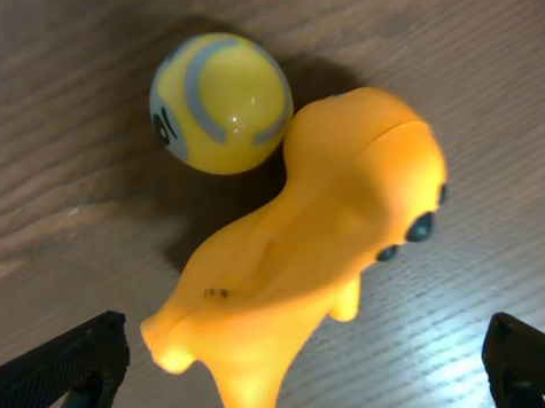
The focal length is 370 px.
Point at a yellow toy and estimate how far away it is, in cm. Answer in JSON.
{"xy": [270, 277], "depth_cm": 13.1}
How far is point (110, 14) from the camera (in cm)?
19.0
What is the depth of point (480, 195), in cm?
18.9
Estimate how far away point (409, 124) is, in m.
0.14
